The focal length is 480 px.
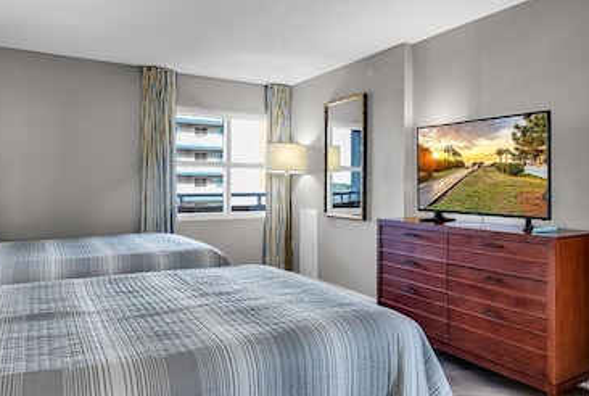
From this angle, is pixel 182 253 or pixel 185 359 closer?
pixel 185 359

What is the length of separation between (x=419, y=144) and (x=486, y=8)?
1.12 meters

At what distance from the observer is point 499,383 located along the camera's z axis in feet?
9.36

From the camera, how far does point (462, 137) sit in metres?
3.30

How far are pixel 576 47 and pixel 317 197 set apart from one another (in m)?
3.31

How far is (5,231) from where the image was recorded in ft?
16.1

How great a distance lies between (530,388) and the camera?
275 centimetres

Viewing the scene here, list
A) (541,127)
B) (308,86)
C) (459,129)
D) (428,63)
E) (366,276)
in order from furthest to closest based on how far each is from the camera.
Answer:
(308,86)
(366,276)
(428,63)
(459,129)
(541,127)

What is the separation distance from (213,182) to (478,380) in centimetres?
390

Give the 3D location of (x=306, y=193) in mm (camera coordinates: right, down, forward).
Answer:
(174, -53, 5810)

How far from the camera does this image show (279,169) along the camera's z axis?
547 centimetres

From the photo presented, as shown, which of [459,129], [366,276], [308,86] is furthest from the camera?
[308,86]

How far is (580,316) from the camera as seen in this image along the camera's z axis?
251 centimetres

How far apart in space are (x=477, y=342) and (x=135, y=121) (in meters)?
4.13

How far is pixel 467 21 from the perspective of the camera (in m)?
3.52

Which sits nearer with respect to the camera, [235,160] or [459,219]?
[459,219]

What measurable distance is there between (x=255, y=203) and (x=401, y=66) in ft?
8.89

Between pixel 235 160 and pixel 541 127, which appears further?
pixel 235 160

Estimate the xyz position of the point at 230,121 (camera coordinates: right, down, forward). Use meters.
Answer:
(-0.73, -0.93, 5.93)

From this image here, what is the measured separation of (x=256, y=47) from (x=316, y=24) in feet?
2.78

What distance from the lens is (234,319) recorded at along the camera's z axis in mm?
1875

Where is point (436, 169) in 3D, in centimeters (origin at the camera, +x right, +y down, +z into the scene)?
(111, -22, 355)

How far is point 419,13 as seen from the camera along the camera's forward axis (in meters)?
3.40
